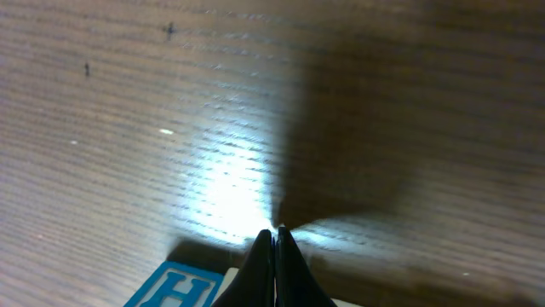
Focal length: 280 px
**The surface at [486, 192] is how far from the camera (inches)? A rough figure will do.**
~3 inches

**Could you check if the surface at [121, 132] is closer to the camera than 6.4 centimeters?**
No

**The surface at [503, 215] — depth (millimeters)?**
~86 millimeters

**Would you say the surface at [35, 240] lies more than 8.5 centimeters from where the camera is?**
Yes

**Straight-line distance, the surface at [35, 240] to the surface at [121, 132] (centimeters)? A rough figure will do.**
~8 centimeters

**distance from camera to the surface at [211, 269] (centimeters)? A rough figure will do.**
~12 centimeters

